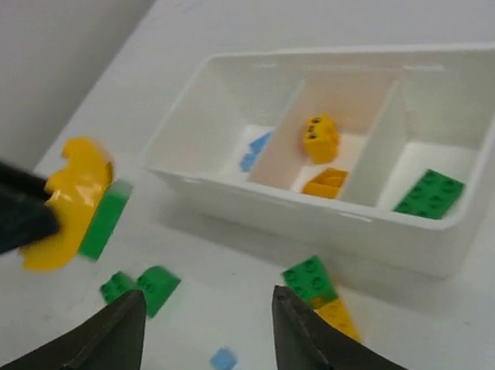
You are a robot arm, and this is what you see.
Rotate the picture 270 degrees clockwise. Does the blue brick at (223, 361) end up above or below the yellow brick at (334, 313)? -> below
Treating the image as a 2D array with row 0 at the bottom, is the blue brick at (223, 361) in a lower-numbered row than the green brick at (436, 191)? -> yes
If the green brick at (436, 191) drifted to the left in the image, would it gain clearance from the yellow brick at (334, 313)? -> no
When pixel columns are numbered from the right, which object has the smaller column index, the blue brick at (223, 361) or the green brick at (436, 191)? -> the green brick
